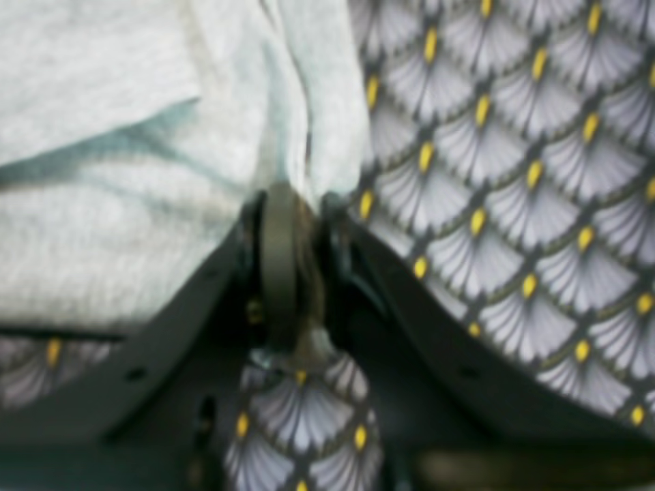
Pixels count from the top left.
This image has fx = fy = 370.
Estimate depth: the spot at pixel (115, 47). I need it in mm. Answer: 109 millimeters
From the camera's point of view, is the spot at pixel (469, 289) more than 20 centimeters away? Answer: nope
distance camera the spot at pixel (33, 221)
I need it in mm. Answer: 105 millimeters
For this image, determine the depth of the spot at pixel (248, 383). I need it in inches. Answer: 4.8 inches
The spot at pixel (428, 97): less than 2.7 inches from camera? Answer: nope
